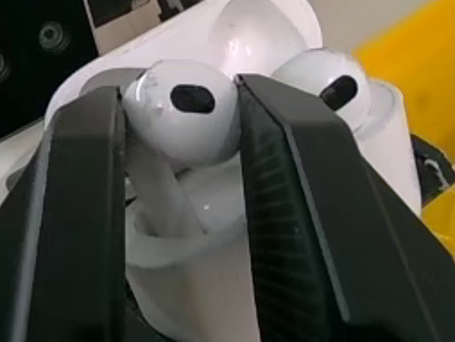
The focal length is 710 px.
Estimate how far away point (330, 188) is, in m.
0.068
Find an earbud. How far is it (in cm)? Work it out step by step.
Position in the image: (180, 106)
Edges: (181, 61), (181, 163)
Size in pixels = 163 - 61 = 102 px
Physical size ~ 1.4 cm
Depth = focal length * physical size / size in pixels = 710 * 1.4 / 102 = 9.7 cm
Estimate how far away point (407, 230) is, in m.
0.066
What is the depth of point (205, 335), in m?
0.111
